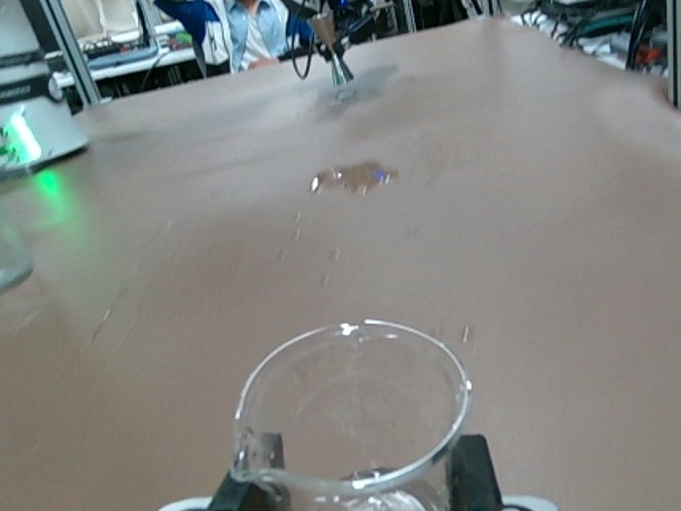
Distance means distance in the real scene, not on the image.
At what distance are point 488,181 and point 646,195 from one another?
0.163m

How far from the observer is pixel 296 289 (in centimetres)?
50.9

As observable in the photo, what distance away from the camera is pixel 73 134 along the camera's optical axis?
120.5 centimetres

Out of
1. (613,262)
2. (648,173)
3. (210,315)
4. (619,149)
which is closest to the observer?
(613,262)

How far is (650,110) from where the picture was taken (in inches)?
26.90

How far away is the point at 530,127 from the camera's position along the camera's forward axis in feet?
2.425

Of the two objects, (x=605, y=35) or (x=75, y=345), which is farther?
(x=605, y=35)

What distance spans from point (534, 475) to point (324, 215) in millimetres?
404

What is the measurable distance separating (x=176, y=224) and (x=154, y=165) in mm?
317

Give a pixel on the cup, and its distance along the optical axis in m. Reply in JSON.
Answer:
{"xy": [354, 451], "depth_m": 0.175}

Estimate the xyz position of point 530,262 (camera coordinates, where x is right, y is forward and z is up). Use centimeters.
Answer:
(14.5, 45.4, -0.5)

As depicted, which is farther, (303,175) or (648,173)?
(303,175)

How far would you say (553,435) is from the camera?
301mm

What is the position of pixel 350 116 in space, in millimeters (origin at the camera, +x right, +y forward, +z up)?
(17, 1006, 228)

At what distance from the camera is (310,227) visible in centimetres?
62.2

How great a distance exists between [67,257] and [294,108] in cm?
57.0

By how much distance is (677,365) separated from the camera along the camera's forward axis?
1.042ft

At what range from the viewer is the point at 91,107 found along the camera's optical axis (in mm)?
1814
